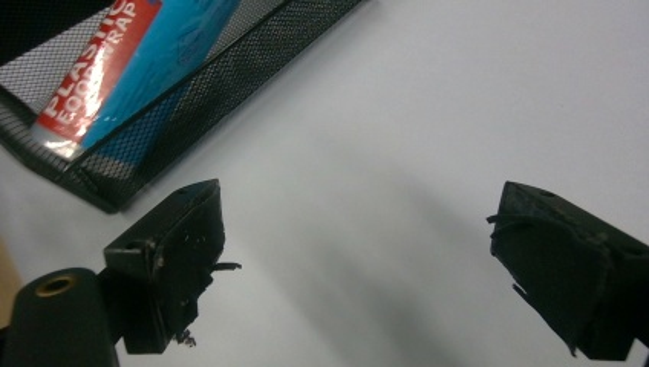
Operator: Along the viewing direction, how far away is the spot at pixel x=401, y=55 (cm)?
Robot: 27.4
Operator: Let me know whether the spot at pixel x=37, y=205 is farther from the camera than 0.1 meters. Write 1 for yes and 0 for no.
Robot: 1
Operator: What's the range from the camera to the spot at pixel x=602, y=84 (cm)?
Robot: 23.6
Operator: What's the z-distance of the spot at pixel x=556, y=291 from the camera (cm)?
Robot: 7.2
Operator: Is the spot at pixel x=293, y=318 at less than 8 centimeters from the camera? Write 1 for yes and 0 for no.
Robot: 0
